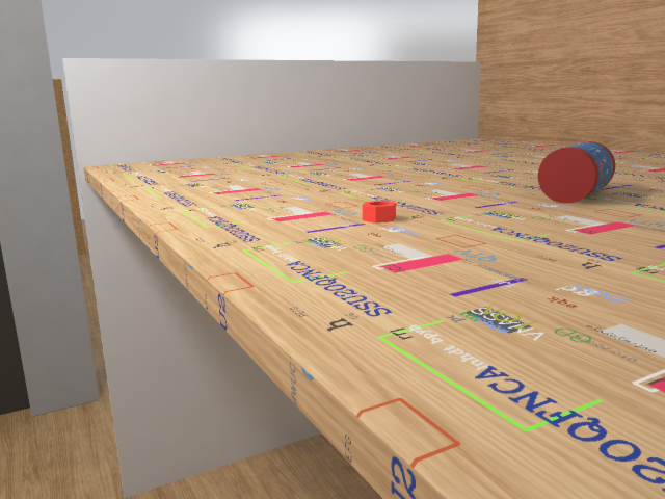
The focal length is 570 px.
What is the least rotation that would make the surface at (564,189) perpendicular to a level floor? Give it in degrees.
0
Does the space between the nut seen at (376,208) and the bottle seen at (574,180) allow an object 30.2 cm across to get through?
No
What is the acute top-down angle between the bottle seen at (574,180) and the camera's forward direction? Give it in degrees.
38
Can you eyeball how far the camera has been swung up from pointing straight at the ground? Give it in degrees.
75
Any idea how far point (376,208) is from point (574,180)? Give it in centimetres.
24.1
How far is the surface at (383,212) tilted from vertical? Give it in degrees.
0
